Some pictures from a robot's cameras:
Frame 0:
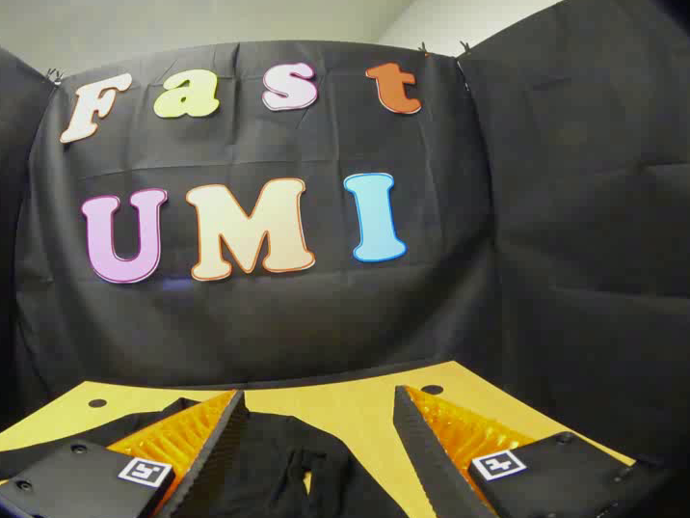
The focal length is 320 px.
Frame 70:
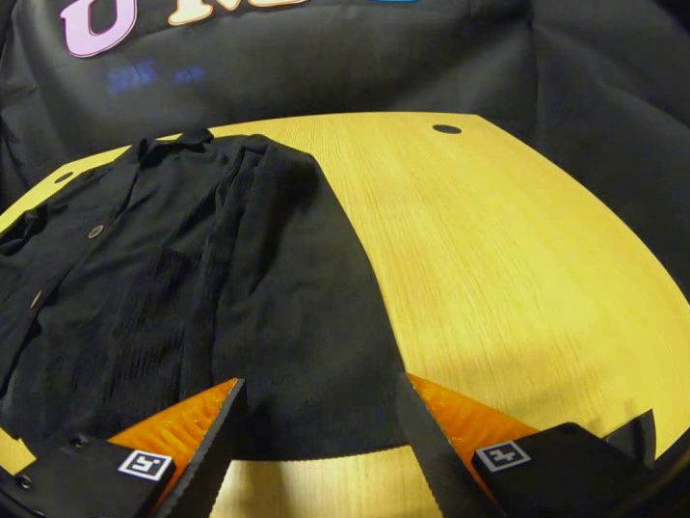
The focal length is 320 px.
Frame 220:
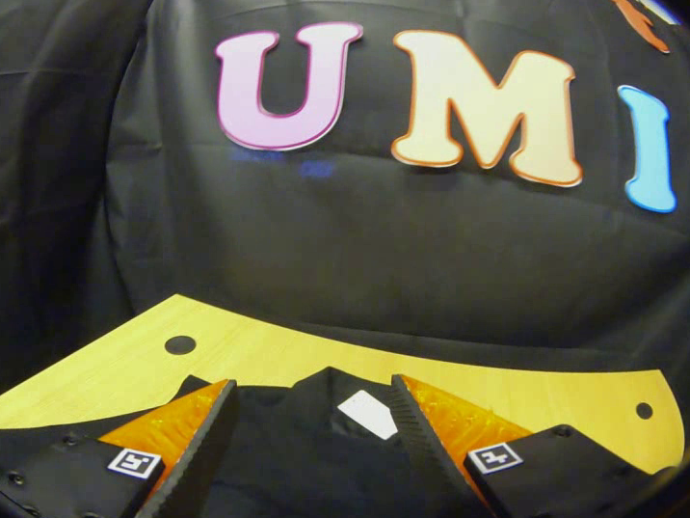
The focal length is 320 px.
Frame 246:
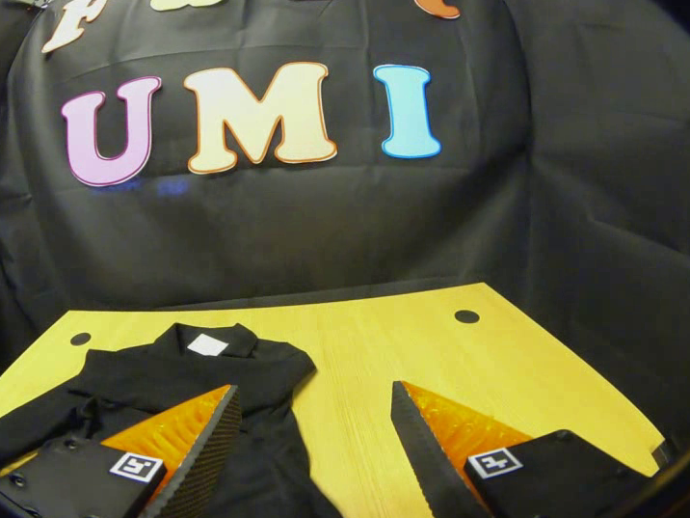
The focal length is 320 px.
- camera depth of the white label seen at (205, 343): 498 mm
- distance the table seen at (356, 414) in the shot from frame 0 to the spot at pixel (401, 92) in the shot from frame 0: 1139 mm
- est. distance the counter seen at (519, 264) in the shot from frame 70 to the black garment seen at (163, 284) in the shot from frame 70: 270 mm
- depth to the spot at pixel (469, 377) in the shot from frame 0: 679 mm
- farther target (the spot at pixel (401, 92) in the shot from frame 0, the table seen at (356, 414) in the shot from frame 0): The spot at pixel (401, 92) in the shot from frame 0
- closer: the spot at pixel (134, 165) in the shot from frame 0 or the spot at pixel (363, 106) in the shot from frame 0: The spot at pixel (134, 165) in the shot from frame 0
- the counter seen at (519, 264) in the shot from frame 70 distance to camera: 224 mm
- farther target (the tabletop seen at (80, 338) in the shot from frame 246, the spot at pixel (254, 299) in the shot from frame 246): The spot at pixel (254, 299) in the shot from frame 246
